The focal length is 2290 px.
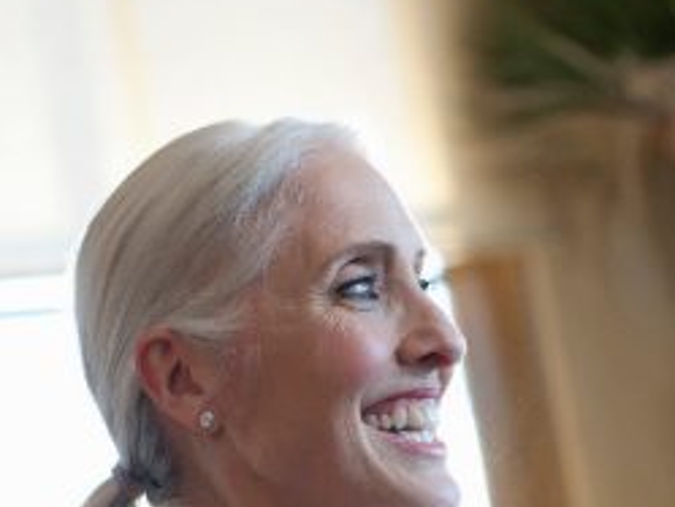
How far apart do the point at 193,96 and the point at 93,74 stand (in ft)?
0.67

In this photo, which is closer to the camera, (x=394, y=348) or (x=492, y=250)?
(x=394, y=348)

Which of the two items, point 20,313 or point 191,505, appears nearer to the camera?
point 191,505

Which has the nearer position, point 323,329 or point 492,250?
point 323,329

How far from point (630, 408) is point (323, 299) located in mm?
3655

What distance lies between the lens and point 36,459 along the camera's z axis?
13.6 feet

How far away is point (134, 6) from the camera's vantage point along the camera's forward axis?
14.7ft

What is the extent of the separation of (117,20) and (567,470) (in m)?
1.32

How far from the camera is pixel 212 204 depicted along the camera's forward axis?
4.10 ft

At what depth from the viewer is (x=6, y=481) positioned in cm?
415

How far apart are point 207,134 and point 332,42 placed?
11.2ft

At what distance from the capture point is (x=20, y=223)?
14.1ft

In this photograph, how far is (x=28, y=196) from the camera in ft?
14.2

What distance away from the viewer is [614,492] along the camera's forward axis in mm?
4789

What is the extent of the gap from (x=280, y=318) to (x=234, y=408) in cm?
6

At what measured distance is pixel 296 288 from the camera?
1.25m

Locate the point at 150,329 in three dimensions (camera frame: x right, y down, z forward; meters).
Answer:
(-0.10, 0.04, 1.27)

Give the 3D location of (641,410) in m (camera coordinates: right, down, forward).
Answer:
(0.64, 0.33, 4.85)

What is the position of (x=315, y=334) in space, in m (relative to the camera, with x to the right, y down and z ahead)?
(-0.01, 0.04, 1.24)

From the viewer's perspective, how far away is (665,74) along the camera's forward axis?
178 inches

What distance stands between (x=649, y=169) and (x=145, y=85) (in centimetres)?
115
